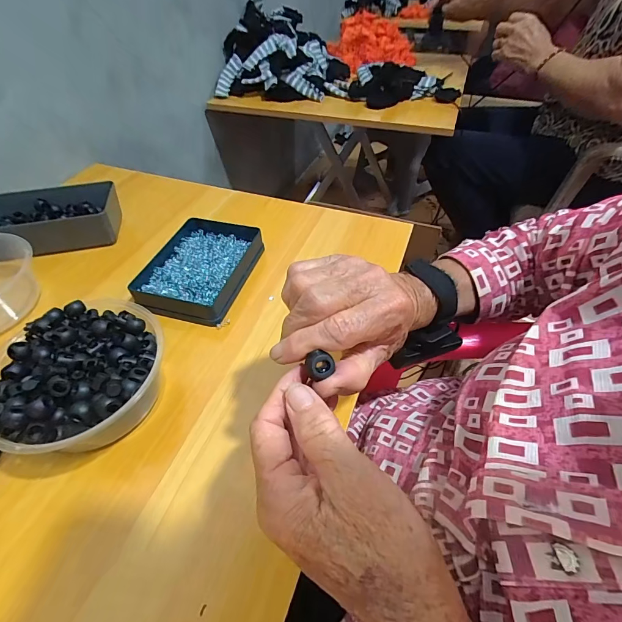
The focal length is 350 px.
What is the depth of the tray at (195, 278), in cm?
43.1
